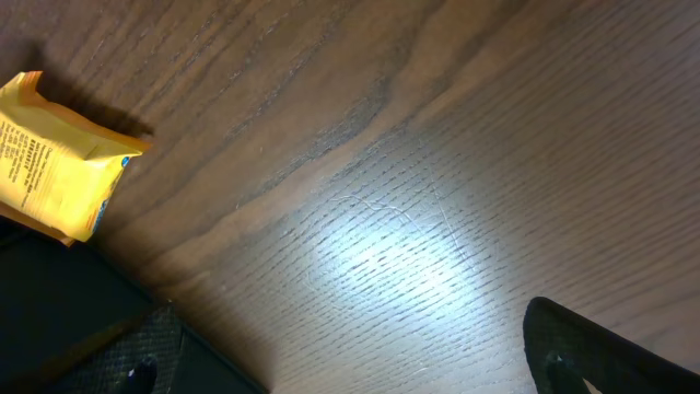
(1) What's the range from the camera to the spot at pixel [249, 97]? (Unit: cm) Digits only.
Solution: 16.1
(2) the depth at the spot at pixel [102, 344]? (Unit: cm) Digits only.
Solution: 6.8
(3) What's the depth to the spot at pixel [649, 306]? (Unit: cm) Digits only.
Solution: 19.4
